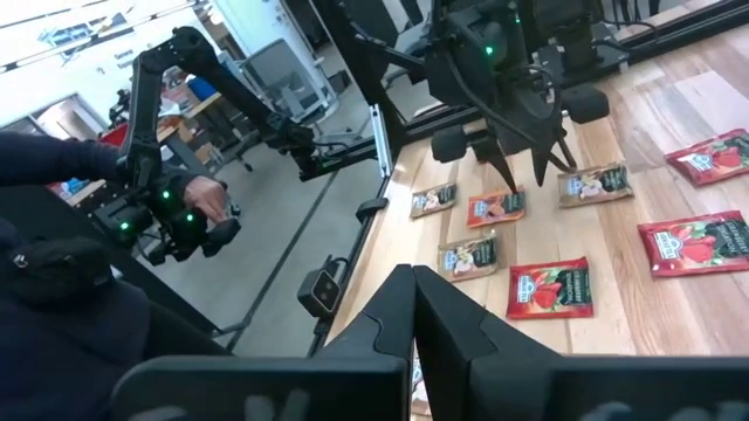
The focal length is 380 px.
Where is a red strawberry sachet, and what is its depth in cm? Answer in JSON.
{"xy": [550, 285], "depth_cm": 36.4}
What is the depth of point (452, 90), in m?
0.345
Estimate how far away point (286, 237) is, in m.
2.692
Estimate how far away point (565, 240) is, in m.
0.404
